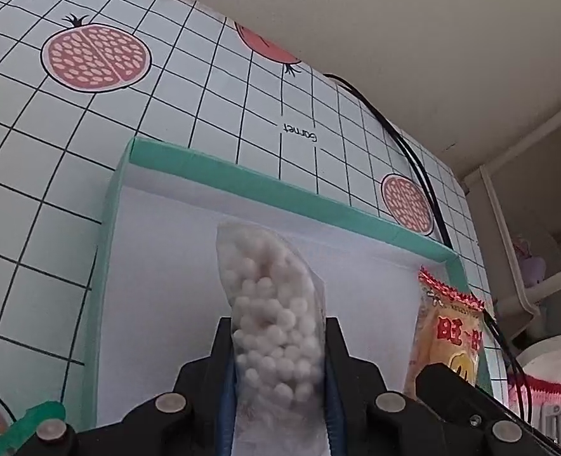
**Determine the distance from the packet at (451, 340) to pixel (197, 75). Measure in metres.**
Approx. 0.212 metres.

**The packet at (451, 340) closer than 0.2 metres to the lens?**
Yes.

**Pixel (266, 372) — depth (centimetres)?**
Approx. 9.5 centimetres.

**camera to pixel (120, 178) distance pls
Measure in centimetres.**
Approx. 13.5 centimetres.

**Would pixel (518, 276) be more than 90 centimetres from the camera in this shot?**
No.

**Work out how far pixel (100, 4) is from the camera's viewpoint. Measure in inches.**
Approx. 8.4 inches.

